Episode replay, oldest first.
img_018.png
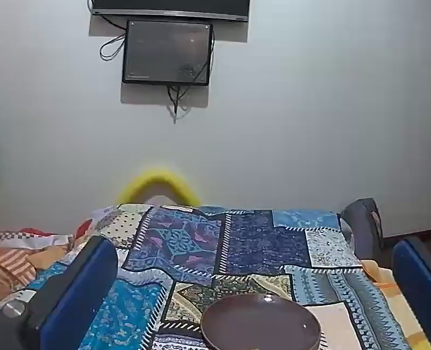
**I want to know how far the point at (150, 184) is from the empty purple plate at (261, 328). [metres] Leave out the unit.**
1.14

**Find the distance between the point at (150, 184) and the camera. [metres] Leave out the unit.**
1.57

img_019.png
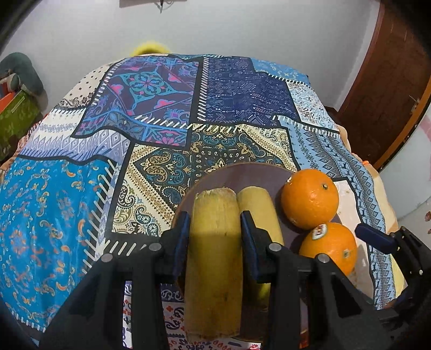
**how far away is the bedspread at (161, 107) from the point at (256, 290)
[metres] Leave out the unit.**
0.27

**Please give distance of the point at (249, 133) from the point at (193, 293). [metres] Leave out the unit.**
0.22

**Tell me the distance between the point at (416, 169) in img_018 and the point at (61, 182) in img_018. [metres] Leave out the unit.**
2.05

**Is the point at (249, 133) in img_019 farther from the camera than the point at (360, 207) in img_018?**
No

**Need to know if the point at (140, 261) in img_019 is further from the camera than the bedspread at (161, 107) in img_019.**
No

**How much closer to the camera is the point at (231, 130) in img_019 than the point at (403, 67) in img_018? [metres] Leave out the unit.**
1.38

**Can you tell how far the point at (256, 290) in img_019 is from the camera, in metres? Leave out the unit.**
0.09

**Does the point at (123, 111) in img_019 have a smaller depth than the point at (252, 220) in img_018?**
Yes

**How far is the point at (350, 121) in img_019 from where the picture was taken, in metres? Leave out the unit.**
1.41

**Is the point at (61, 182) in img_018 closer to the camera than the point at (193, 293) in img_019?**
No

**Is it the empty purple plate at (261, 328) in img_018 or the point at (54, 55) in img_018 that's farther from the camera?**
point at (54, 55) in img_018

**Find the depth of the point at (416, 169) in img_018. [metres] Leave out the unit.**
1.81

